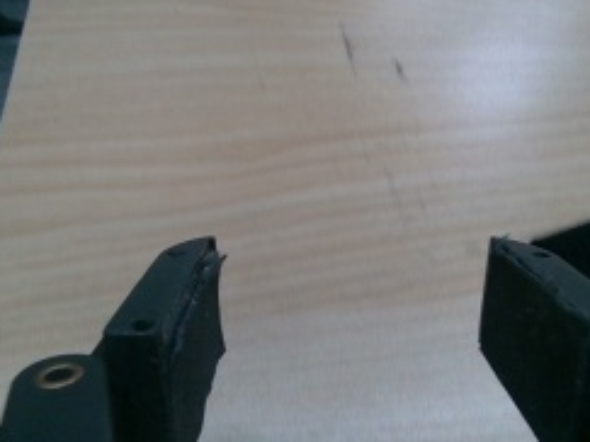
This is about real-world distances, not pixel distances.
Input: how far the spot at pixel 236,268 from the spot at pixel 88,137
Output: It comes to 3.3 in.
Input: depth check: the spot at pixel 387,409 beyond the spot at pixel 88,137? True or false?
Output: false
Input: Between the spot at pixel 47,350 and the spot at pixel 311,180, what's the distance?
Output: approx 4.1 in
